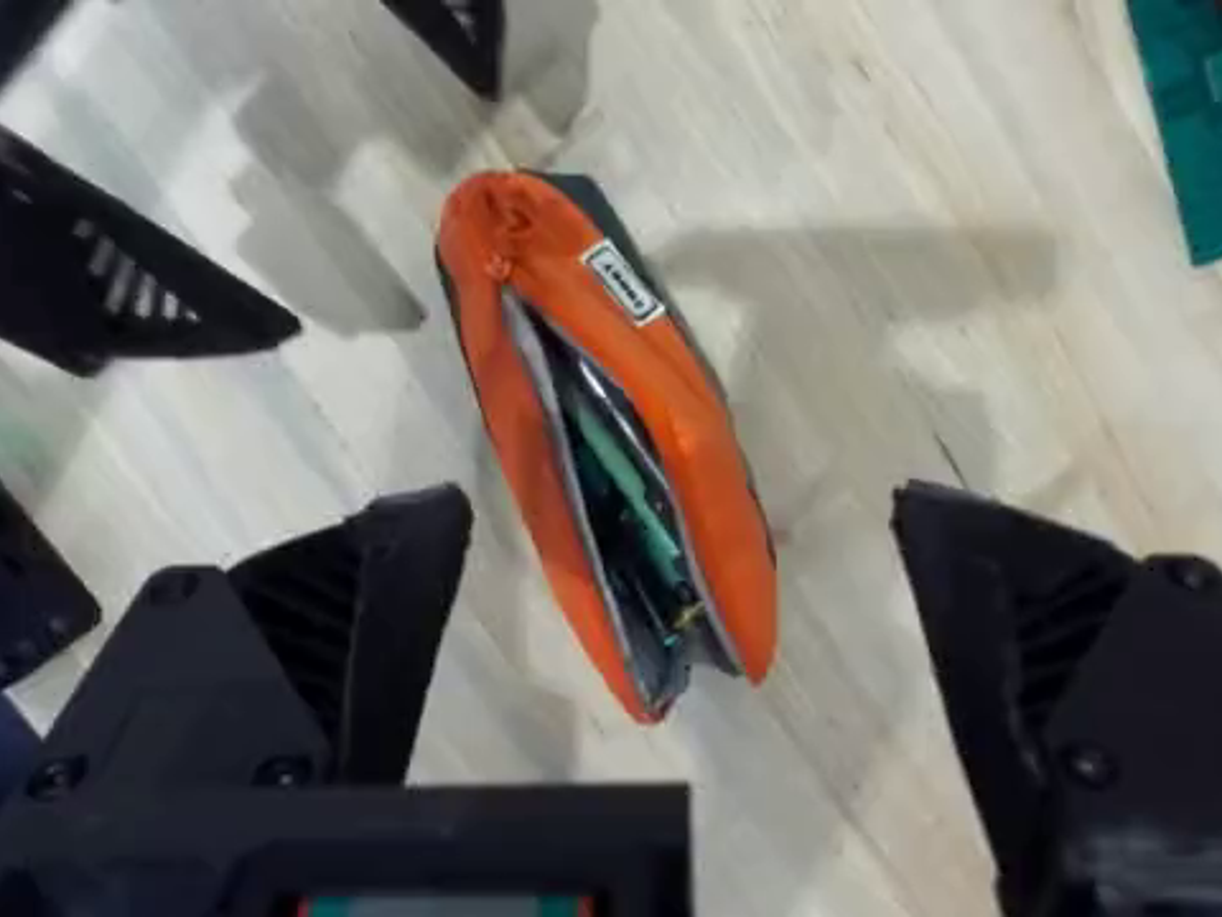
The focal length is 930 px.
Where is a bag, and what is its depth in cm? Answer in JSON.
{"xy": [703, 497], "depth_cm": 34.0}
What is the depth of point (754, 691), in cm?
44.6
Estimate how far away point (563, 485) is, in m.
0.34
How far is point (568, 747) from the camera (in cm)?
45.5
